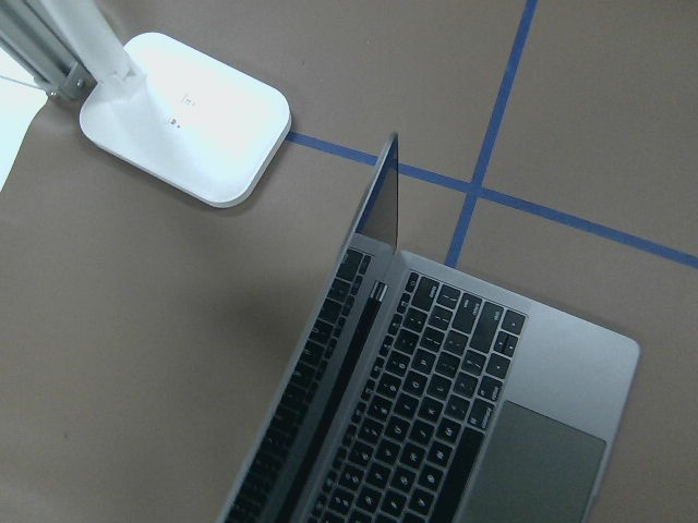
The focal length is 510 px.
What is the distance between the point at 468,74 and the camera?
1.568 ft

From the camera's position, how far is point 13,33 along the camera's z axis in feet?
1.288

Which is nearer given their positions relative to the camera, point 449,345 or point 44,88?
point 449,345

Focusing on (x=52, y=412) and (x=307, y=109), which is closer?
(x=52, y=412)

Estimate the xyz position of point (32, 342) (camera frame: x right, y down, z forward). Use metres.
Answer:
(-0.266, 0.066, 0.424)

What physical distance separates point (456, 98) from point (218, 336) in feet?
0.998

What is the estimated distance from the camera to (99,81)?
452mm

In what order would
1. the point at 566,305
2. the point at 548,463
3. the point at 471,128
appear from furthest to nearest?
the point at 471,128
the point at 566,305
the point at 548,463

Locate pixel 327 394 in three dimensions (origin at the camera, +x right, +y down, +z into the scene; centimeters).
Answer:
(-1.7, 10.6, 40.9)

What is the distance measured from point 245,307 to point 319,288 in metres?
0.064

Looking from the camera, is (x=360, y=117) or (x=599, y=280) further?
(x=360, y=117)

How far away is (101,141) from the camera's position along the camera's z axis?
18.02 inches

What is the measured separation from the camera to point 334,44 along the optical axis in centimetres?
48.5

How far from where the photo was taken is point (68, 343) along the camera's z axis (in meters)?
0.423

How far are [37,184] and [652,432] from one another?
1.862ft

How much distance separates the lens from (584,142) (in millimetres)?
462

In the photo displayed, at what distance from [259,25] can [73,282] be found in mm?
294

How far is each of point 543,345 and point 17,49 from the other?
1.614 feet

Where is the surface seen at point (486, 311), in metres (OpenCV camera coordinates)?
(0.115, 0.040, 0.422)

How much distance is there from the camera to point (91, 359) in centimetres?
42.0

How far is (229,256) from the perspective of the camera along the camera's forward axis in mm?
440

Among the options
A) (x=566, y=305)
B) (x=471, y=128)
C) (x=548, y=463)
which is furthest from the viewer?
(x=471, y=128)

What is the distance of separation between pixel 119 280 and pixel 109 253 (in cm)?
2.7
